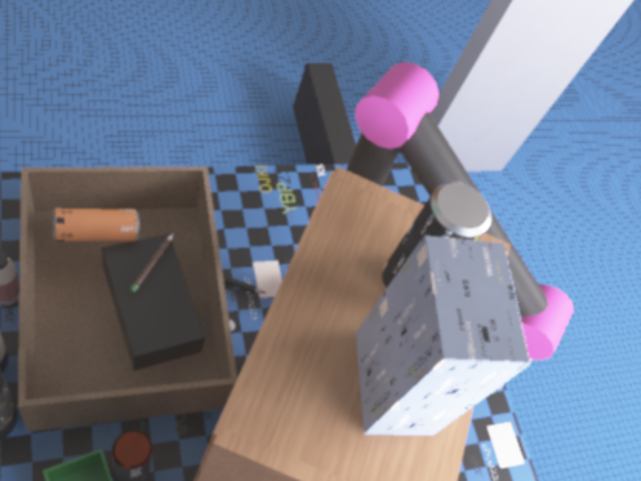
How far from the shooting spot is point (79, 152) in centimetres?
223.8

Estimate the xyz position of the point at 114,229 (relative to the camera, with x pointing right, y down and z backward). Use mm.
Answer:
(-337, -17, -1122)

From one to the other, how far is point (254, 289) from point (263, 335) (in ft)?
2.076

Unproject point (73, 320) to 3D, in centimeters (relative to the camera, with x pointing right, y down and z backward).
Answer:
(-40.7, 13.1, -112.4)

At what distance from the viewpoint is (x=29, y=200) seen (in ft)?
3.725

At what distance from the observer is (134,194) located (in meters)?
1.222

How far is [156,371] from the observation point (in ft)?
3.654

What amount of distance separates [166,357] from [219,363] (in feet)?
0.278

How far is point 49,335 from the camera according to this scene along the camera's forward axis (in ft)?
3.614

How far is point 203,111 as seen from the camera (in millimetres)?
2457

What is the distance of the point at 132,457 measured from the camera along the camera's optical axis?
0.912 metres

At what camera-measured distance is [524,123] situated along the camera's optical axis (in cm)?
242.4
